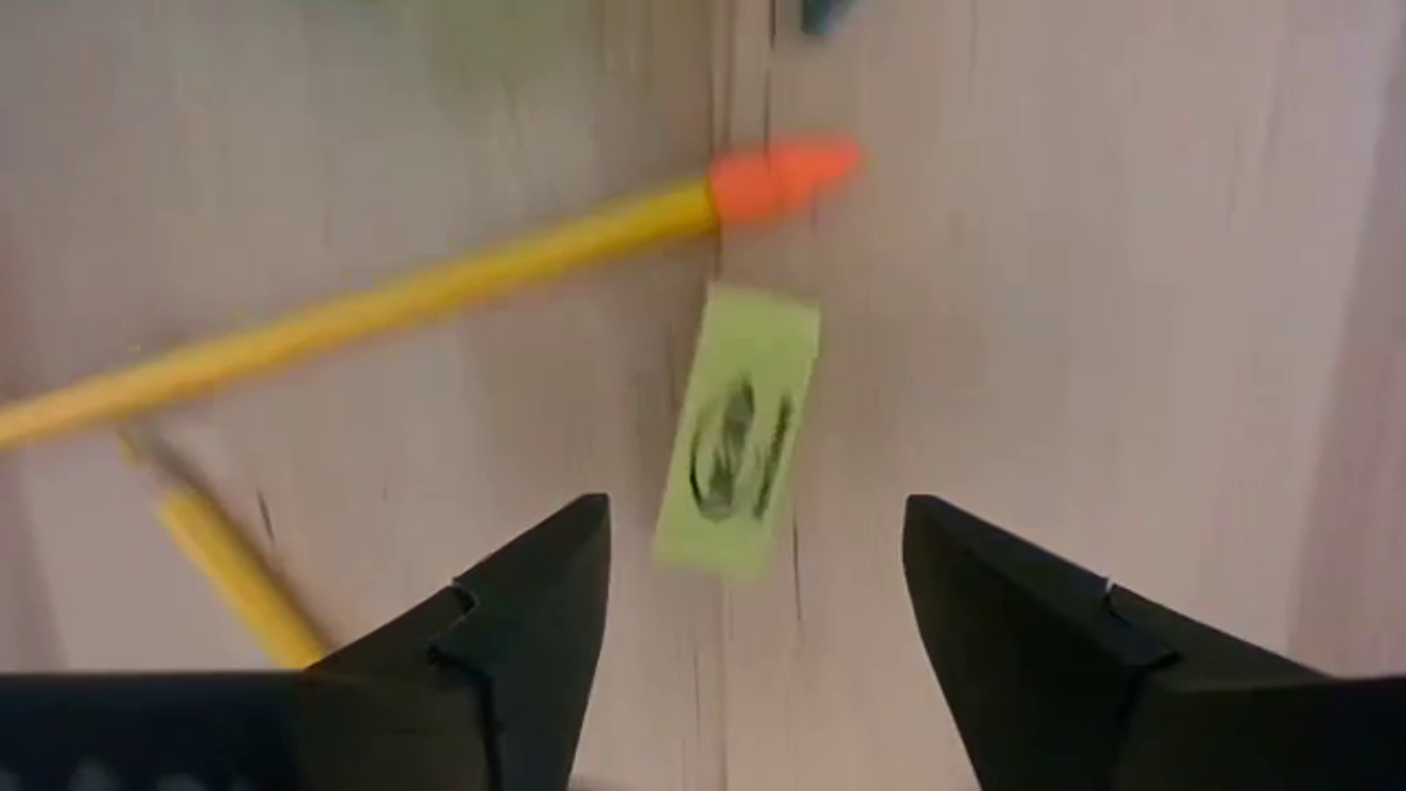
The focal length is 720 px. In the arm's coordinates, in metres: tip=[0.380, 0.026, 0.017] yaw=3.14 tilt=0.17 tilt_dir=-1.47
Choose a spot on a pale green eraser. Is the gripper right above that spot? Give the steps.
Pale green eraser: pixel (739, 431)
Going straight down, the gripper lands at: (757, 486)
Offset right in the picture ≈ -0.004 m
Offset up in the picture ≈ 0.010 m
Picture right, in the arm's axes = (cos(yaw), sin(yaw)) = (cos(3.14), sin(3.14)) = (-1.000, 0.002)
Picture up, in the arm's axes = (-sin(yaw), cos(yaw)) = (-0.002, -1.000)
Move = offset right × picture right + offset up × picture up = -0.004 × (-1.000, 0.002) + 0.010 × (-0.002, -1.000) = (0.004, -0.010) m
Goal = tip + move = (0.380, 0.026) + (0.004, -0.010) = (0.384, 0.016) m
Length of the move = √(0.004² + (-0.010)²) = 0.011 m
Lined up (within 0.02 m)? 0.011 < 0.02, so yes
